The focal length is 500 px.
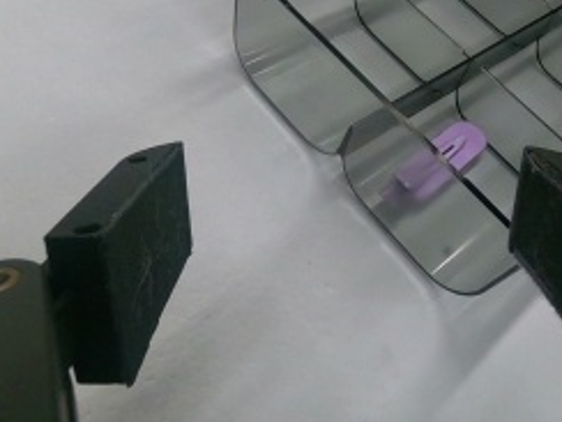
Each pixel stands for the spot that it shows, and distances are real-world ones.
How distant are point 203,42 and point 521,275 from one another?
0.144 m

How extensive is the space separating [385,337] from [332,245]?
0.107ft

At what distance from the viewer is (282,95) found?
0.172 metres

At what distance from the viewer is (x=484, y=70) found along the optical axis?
0.194 metres

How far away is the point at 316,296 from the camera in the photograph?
5.94 inches

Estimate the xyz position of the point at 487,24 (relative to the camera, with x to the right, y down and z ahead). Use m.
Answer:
(0.097, -0.088, 0.225)

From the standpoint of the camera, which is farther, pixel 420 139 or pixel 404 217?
pixel 404 217

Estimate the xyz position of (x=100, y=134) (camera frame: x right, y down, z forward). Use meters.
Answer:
(-0.058, -0.025, 0.166)

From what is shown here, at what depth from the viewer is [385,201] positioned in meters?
0.161

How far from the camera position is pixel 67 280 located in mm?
75

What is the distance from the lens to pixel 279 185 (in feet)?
0.549

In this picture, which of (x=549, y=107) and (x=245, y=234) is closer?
(x=245, y=234)

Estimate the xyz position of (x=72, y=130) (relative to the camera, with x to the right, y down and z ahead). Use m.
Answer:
(-0.067, -0.026, 0.166)

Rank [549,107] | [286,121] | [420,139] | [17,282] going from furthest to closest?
[549,107] > [286,121] > [420,139] > [17,282]

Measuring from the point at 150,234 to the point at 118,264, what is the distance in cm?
1.2

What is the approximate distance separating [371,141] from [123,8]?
116mm

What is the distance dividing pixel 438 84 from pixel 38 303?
0.149 m

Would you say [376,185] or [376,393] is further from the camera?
[376,185]

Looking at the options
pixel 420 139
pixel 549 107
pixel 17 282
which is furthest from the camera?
pixel 549 107

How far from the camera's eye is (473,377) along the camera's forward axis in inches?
5.75

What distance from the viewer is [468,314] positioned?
0.155 metres

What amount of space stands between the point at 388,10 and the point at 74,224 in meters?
0.181

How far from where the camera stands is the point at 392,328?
15.0cm
